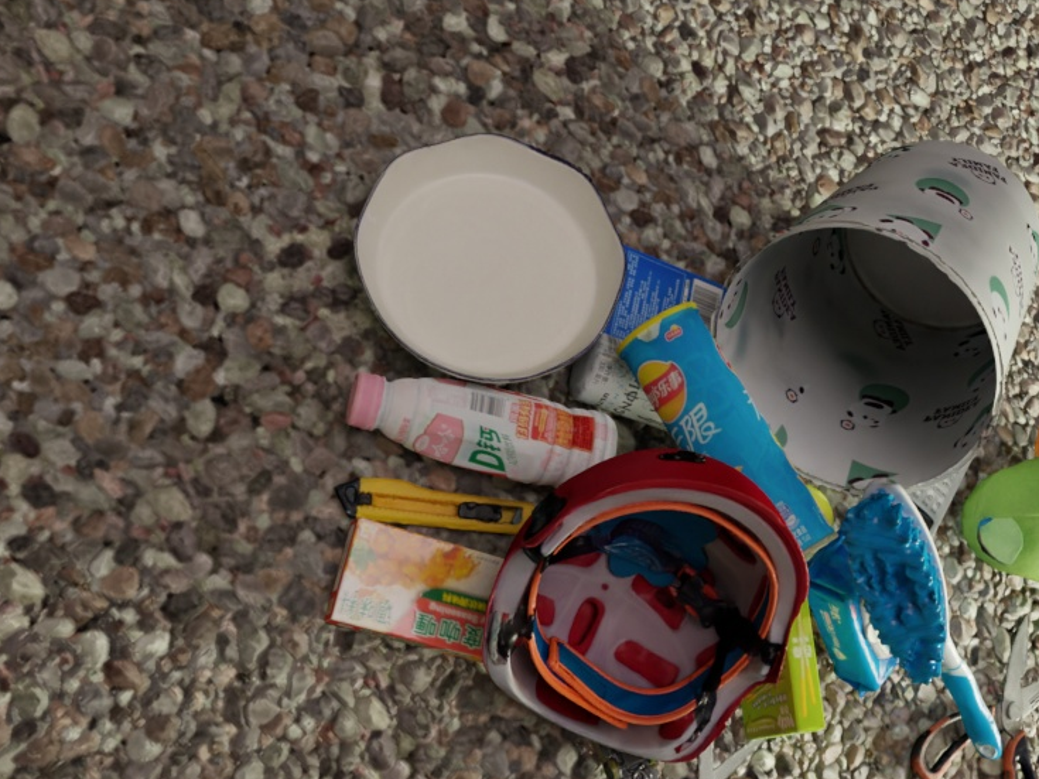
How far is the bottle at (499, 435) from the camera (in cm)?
97.4
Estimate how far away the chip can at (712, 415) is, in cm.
98.0
